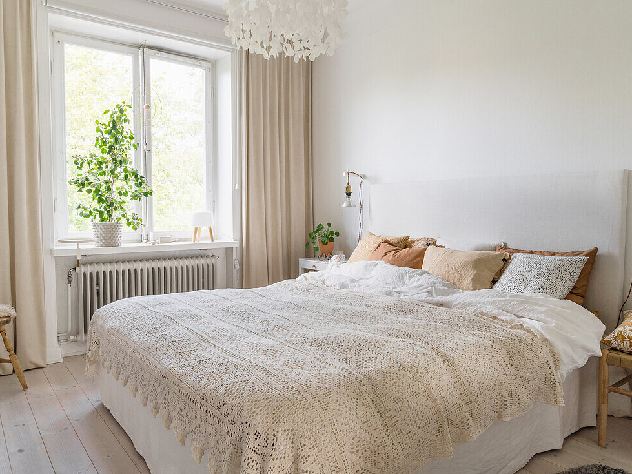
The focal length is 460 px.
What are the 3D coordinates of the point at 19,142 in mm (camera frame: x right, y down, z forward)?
(-1987, -633, 3153)

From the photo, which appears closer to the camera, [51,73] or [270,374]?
[270,374]

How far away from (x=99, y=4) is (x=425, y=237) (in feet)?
9.81

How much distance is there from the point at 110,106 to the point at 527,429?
3.82 metres

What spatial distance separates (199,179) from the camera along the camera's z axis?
4439mm

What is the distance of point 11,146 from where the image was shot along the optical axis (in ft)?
10.4

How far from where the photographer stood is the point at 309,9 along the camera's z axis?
2050mm

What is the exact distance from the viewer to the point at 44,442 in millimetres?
2247

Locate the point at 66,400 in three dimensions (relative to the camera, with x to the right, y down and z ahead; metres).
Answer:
(-1.45, 0.95, 2.74)

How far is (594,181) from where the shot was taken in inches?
99.1

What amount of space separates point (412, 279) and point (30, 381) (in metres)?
2.52

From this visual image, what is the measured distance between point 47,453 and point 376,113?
326cm

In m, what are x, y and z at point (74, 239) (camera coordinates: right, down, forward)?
(-1.91, 0.02, 3.71)

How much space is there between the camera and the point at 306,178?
15.3 feet

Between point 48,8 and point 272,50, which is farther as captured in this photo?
point 48,8

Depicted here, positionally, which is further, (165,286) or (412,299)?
(165,286)

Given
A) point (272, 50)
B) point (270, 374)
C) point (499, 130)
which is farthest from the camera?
point (499, 130)

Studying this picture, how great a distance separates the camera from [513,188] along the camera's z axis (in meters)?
2.89

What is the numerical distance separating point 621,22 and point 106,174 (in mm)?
3578

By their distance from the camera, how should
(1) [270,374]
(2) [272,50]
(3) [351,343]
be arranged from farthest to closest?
1. (2) [272,50]
2. (3) [351,343]
3. (1) [270,374]

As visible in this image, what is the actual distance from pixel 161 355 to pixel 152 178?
2663mm

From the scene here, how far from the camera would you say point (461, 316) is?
207 cm

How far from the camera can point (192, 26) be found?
394cm
